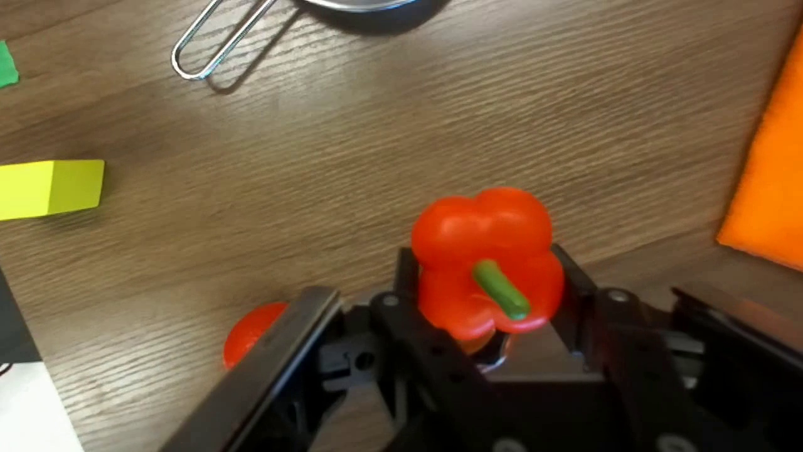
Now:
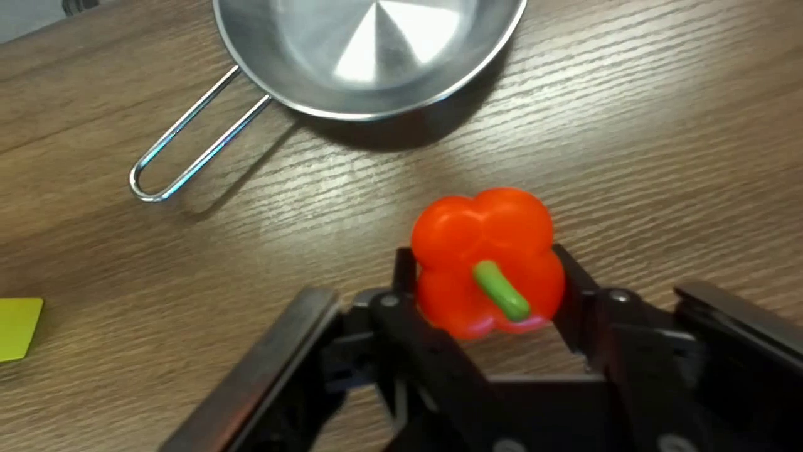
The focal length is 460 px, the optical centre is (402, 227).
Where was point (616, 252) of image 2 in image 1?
[547, 115]
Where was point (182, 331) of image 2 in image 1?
[225, 182]
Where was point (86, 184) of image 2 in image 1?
[121, 62]
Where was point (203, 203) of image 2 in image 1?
[228, 79]
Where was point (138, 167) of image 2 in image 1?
[178, 48]
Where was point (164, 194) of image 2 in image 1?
[201, 75]
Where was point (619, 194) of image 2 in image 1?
[552, 72]
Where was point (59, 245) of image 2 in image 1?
[107, 115]
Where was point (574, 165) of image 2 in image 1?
[522, 48]
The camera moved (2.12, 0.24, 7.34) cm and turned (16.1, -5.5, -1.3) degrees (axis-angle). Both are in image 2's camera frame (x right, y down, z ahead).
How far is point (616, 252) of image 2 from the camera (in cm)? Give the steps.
In image 1: (547, 115)
Lens distortion: small
Corrected for the turn = (547, 115) rotated by (-16.1, 5.5, 1.3) degrees = (594, 249)
Disparity in x = 594 − 616 = -22 px
Pixels from centre = 594 − 402 = 192 px
Depth = (focal length × move right − pixels from centre × move ahead) ÷ disparity = (460 × 2.12 − 192 × 7.34) ÷ (-22) = (975.2 − 1409.28) ÷ (-22) = -434.08 ÷ (-22) = 19.7 cm
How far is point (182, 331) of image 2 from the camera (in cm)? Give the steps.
In image 1: (225, 182)
Lens distortion: small
Corrected for the turn = (225, 182) rotated by (-16.1, 5.5, 1.3) degrees = (272, 308)
Disparity in x = 272 − 182 = 90 px
Pixels from centre = 272 − 402 = -130 px
Depth = (focal length × move right − pixels from centre × move ahead) ÷ disparity = (460 × 2.12 − (-130) × 7.34) ÷ 90 = (975.2 − (-954.2)) ÷ 90 = 1929.4 ÷ 90 = 21.4 cm
